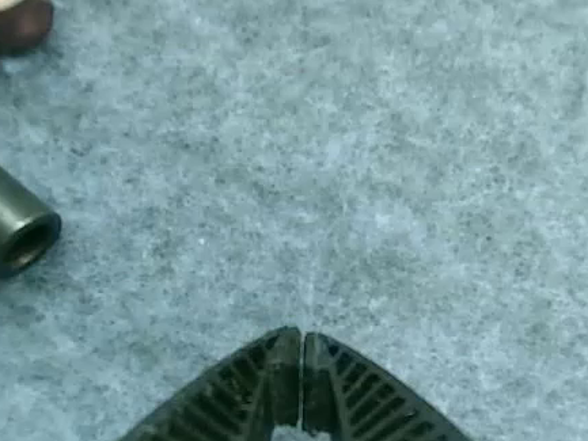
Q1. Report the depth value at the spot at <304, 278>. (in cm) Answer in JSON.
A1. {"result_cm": 13.8}

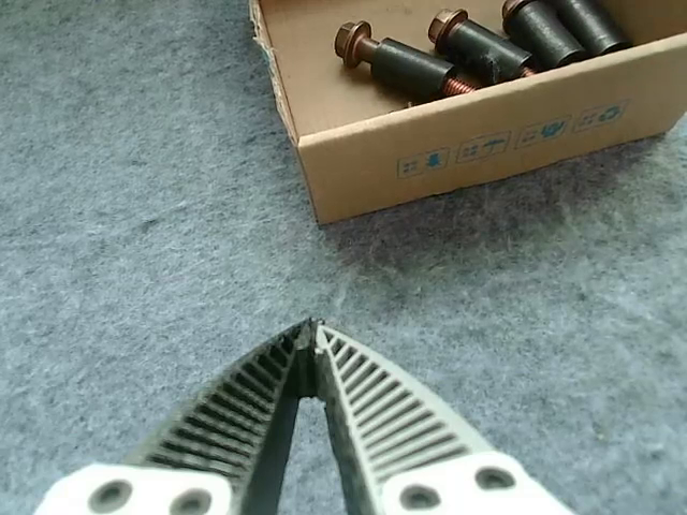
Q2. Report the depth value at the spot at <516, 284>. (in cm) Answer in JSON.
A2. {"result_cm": 17.7}

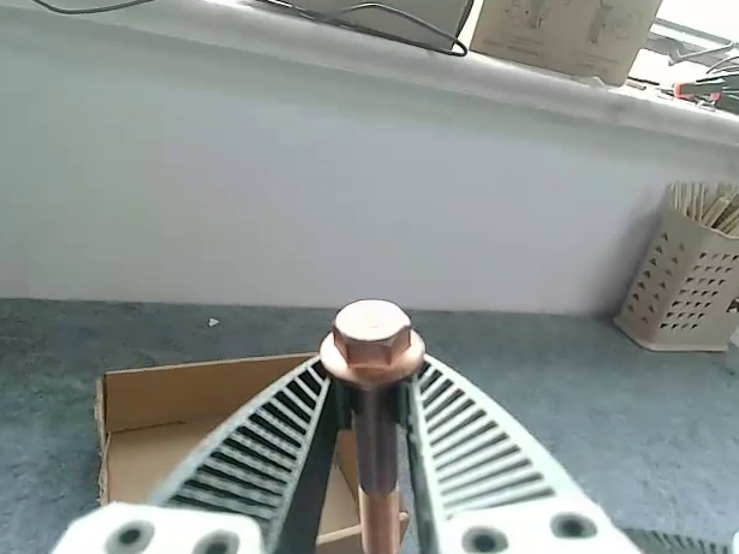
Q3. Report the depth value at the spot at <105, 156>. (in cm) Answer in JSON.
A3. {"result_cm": 44.0}

